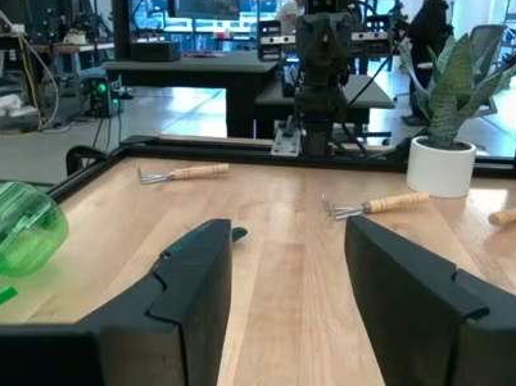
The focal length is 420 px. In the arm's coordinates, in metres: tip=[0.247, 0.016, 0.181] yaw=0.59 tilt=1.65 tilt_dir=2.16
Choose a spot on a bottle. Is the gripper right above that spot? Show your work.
Bottle: at (14, 226)
Going straight down, the gripper lands: below the picture
Error right in the picture: about -0.234 m
Error up in the picture: about 0.264 m
Picture right, in the arm's axes = (cos(yaw), sin(yaw)) = (cos(0.59), sin(0.59)) = (0.831, 0.556)
Picture up, in the arm's axes = (-sin(yaw), cos(yaw)) = (-0.556, 0.831)
Move = error right * picture right + error up * picture up = -0.234 * (0.831, 0.556) + 0.264 * (-0.556, 0.831) = (-0.341, 0.089) m
Target = tip + move = (0.247, 0.016) + (-0.341, 0.089) = (-0.094, 0.105) m
Distance to move = sqrt((-0.341)^2 + 0.089^2) = 0.352 m
Lined up (within 0.02 m)? 0.352 >= 0.02, so no
